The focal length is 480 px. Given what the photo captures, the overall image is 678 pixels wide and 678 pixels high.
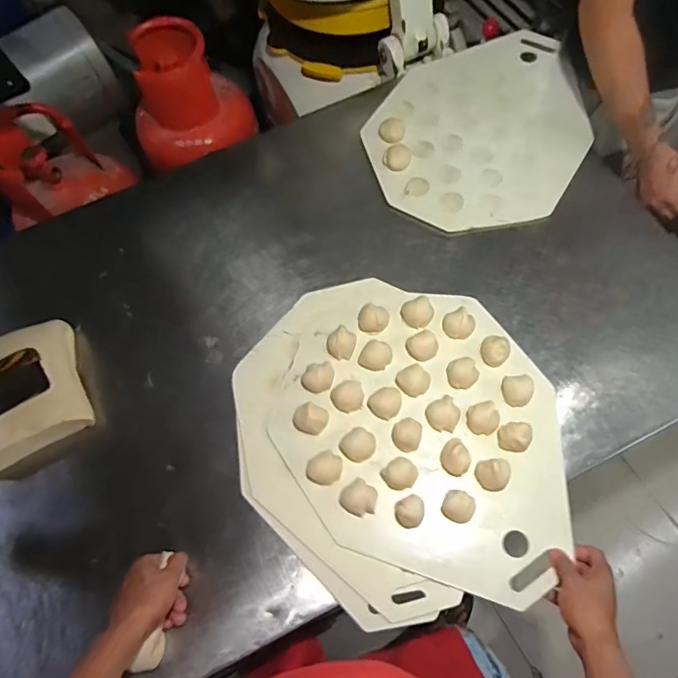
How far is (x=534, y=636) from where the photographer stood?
119.1cm

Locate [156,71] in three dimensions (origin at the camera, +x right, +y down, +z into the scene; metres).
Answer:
(-0.422, -0.622, 1.251)

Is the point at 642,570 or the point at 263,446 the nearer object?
the point at 263,446

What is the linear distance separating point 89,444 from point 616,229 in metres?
0.993

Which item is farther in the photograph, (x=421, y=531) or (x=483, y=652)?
(x=483, y=652)

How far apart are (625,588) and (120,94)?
6.499ft

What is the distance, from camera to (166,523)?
77.2cm

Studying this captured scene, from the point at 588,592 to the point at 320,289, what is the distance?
23.57 inches

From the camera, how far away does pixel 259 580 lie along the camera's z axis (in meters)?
0.678

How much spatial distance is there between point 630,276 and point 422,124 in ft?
1.609

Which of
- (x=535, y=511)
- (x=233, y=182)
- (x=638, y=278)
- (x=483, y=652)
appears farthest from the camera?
(x=233, y=182)

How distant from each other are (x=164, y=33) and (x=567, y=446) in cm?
126.6

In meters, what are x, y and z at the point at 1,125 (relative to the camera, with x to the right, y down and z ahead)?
(-0.694, -0.433, 1.117)

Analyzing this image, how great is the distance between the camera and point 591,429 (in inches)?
26.97

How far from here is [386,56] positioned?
1.067 meters

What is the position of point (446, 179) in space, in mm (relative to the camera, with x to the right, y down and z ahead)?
(209, -297, 927)

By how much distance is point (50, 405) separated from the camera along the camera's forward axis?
2.607ft

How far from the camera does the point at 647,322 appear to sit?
75.2 cm

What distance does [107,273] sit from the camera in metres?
0.934

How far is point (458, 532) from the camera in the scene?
2.088 ft

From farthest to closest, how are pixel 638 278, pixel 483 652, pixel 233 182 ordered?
pixel 233 182, pixel 638 278, pixel 483 652

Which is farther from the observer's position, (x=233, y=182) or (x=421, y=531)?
(x=233, y=182)

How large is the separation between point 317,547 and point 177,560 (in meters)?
0.191
